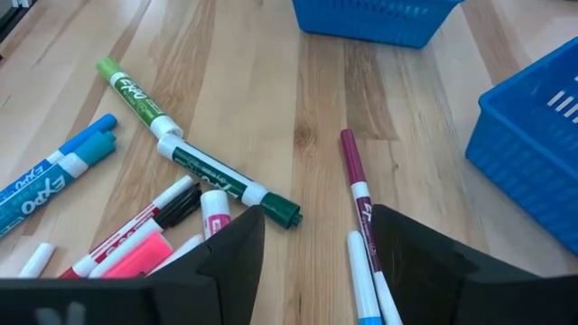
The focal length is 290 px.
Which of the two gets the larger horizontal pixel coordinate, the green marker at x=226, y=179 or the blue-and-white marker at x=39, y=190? the green marker
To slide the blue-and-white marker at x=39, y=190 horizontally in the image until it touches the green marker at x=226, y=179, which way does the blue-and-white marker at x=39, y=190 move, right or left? right
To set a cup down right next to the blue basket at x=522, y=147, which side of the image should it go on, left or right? right
